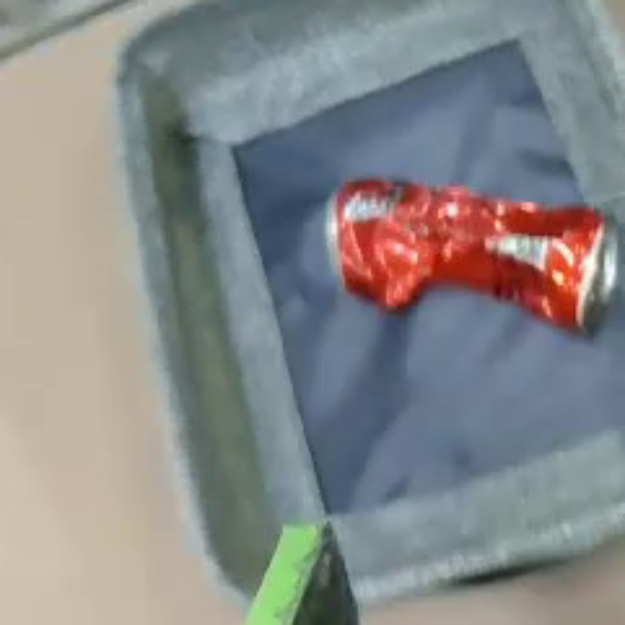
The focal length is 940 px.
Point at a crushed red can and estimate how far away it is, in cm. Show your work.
Location: (403, 237)
Edge pixels: (330, 236), (613, 271)
Size in pixels = √((613 − 330)² + (271 − 236)²) = 285 px
Actual size ≈ 12.3 cm
Distance from the camera = focal length × actual size ÷ size in pixels = 940 × 12.3 ÷ 285 = 40.6 cm
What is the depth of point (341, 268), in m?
0.417
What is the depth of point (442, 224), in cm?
39.8
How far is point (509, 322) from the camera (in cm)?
42.4
